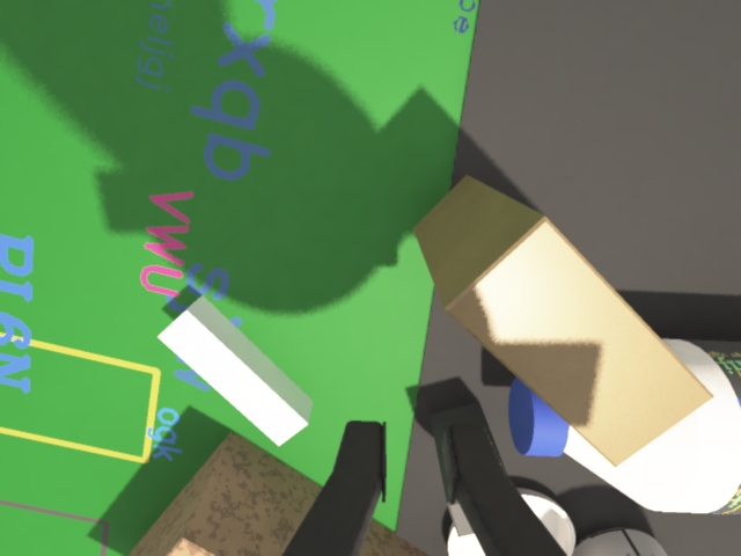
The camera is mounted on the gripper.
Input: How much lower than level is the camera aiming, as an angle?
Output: ~71 degrees
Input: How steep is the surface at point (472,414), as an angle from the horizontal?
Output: ~90 degrees
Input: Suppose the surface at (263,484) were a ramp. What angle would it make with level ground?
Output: ~90 degrees
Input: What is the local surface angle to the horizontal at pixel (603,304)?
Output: ~0 degrees
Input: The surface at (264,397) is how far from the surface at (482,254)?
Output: ~12.8 centimeters
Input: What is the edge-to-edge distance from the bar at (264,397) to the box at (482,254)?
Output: ~9.0 centimeters
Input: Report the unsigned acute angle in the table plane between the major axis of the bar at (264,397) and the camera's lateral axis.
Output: ~49 degrees
